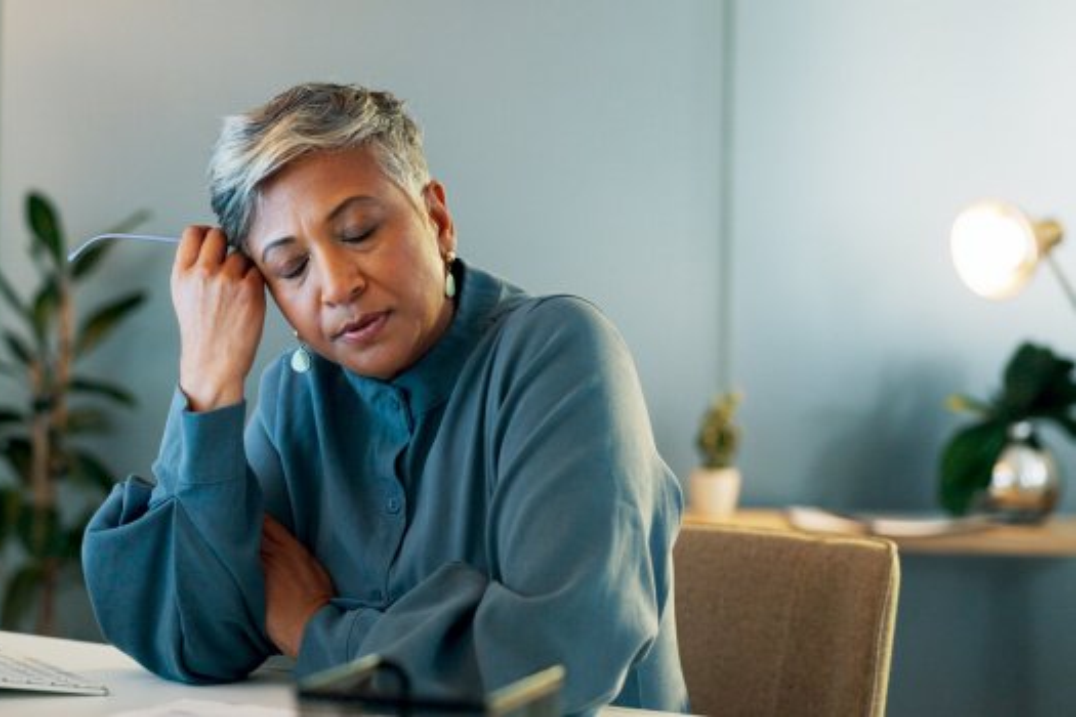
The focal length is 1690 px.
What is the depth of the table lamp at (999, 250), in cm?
346.7
